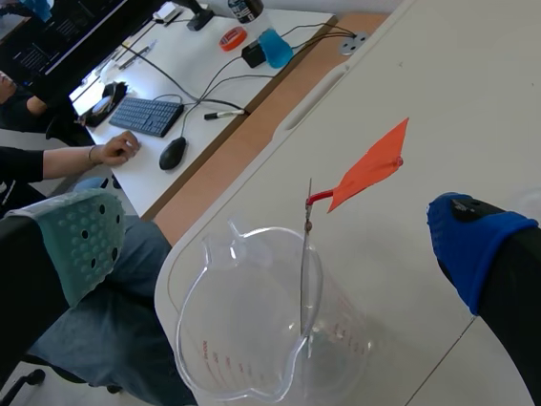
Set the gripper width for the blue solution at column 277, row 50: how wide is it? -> 6 centimeters.
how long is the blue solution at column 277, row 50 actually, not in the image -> 9 centimeters.
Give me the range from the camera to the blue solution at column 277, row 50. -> 91 centimeters.
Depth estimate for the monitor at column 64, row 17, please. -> 104 centimeters.
